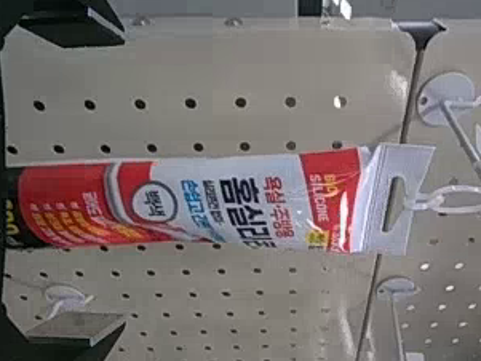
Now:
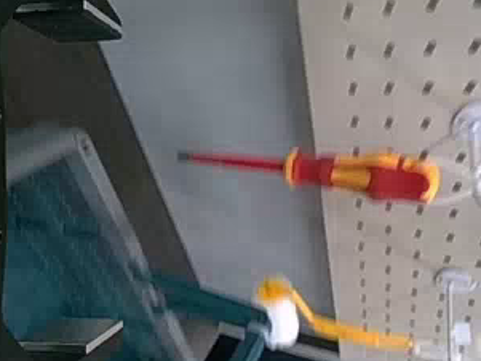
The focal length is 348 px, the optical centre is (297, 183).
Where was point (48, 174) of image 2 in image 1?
out of view
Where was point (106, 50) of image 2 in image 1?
out of view
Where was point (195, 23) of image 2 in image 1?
out of view
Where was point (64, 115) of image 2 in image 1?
out of view
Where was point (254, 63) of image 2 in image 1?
out of view
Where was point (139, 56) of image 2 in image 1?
out of view
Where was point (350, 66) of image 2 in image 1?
out of view
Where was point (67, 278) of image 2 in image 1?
out of view
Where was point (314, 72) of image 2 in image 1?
out of view
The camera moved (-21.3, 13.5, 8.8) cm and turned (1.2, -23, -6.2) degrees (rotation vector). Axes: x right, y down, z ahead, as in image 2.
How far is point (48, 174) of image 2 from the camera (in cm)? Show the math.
Same point in image 1: out of view, so can't triangulate
Depth ≈ 25.5 cm
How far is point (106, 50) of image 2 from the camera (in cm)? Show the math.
Same point in image 1: out of view, so can't triangulate
Depth ≈ 39.6 cm
